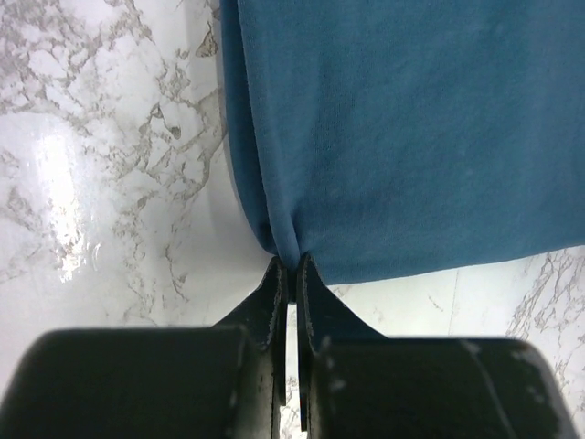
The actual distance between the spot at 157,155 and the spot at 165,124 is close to 0.4 in.
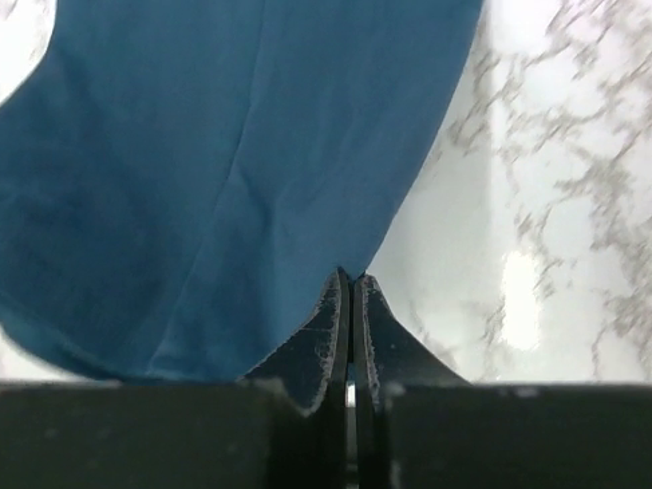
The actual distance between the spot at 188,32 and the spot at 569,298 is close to 9.5 in.
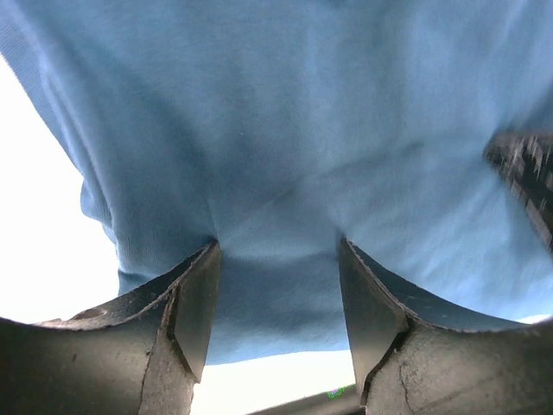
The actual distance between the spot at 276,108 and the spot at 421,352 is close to 3.7 in.
